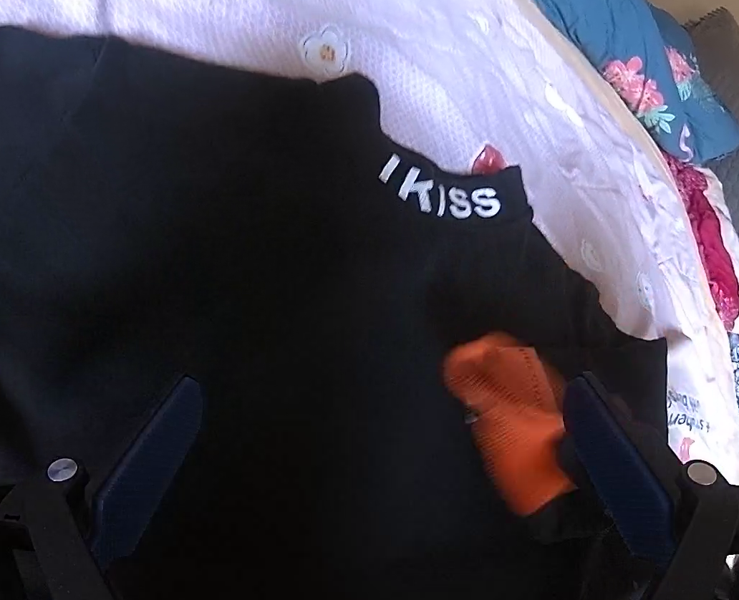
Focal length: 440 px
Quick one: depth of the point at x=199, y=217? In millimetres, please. 146 millimetres or so.
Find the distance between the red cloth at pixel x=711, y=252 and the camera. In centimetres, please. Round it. The depth is 91 centimetres.
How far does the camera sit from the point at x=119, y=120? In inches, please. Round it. 5 inches.
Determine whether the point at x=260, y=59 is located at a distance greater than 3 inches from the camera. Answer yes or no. Yes.
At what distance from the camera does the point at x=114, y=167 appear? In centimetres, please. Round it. Somewhere near 13 centimetres.
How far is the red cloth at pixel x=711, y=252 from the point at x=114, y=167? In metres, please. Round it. It comes to 1.27 metres.
